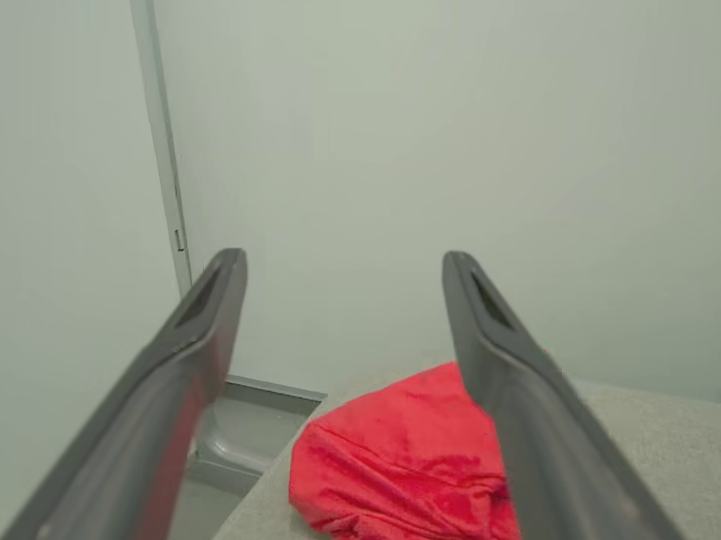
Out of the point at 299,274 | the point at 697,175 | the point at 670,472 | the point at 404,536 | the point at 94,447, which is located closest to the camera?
the point at 94,447

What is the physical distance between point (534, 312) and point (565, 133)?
27.7 cm

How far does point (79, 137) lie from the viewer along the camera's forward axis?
1.823 ft

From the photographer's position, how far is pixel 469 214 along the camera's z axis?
755 mm

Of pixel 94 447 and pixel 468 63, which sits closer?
pixel 94 447

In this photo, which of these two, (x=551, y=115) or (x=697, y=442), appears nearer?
(x=697, y=442)

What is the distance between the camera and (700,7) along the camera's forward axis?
579 mm

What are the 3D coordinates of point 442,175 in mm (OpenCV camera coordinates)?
(129, -149, 749)

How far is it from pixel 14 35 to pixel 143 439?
0.601 meters

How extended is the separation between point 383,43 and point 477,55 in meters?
0.142

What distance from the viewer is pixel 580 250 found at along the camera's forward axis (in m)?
0.720

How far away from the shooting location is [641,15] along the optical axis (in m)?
0.601

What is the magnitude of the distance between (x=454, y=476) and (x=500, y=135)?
1.708 feet

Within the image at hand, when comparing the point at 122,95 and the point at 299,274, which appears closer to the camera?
the point at 122,95

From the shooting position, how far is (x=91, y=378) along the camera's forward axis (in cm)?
61.1

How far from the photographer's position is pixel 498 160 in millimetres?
715

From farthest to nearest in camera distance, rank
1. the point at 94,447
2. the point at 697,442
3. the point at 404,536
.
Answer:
the point at 697,442, the point at 404,536, the point at 94,447

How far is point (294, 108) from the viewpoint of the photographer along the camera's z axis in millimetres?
790

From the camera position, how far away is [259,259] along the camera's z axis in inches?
35.76

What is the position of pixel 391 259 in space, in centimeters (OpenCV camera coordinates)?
(5.4, -1.9, 82.2)

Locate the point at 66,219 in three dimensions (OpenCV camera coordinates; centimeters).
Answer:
(-35.8, -6.1, 55.3)

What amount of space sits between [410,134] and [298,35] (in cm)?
24.6

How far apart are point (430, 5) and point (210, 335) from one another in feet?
2.380
